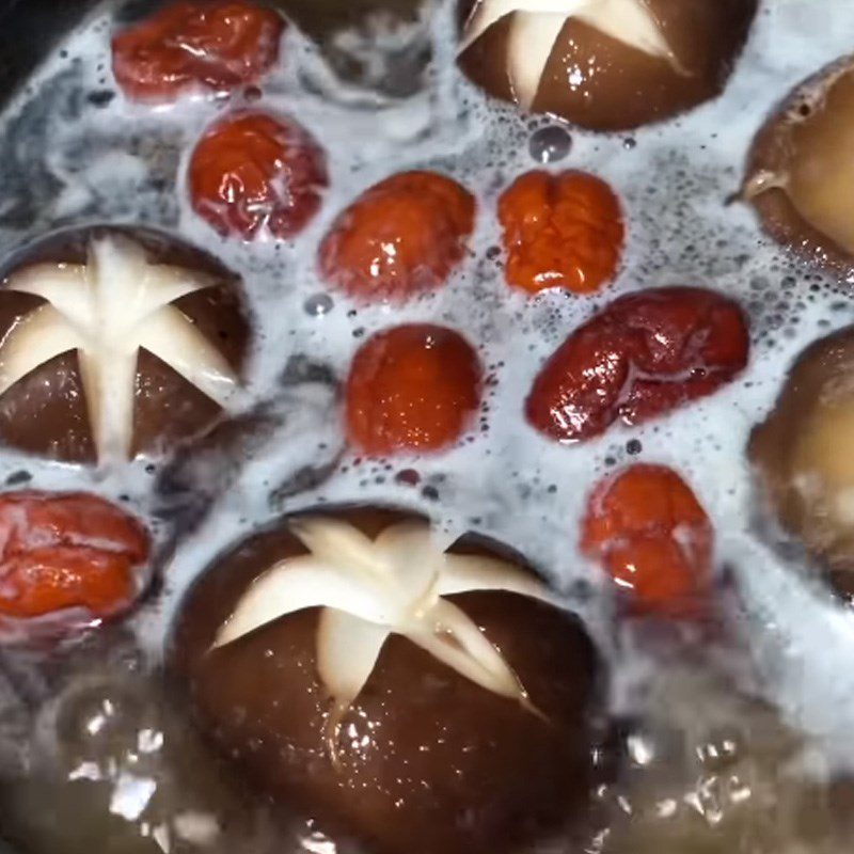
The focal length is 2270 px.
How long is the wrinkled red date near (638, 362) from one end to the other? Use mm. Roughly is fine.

Around 26 mm

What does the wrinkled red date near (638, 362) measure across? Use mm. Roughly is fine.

Around 13 mm

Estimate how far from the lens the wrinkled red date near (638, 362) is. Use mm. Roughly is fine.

Around 245 mm

